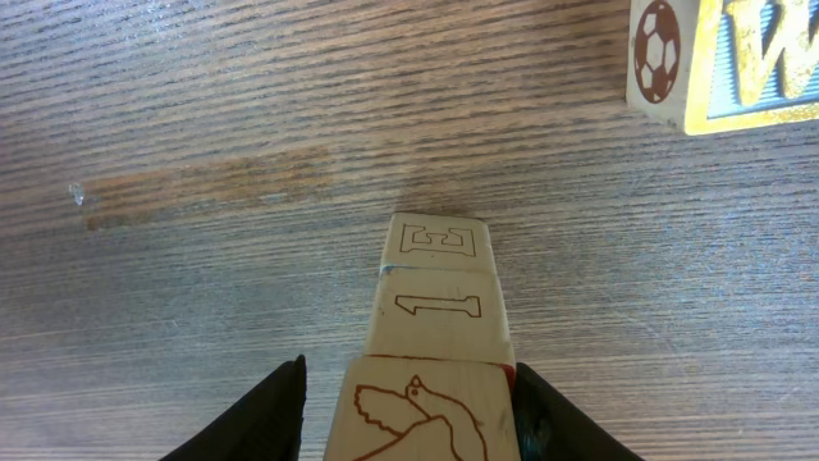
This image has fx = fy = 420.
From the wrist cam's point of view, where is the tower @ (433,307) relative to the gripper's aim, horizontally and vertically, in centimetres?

It needs 0.6 centimetres to the right and 1.8 centimetres up.

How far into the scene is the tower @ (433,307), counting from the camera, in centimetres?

9.1 centimetres, roughly.

